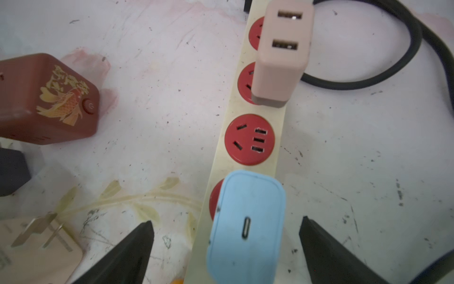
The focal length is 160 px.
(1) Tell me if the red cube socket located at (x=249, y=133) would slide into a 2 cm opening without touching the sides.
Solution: No.
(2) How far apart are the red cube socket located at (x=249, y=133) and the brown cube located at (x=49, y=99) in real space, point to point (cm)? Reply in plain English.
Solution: As the crow flies, the red cube socket located at (x=249, y=133) to the brown cube located at (x=49, y=99) is 16.0 cm.
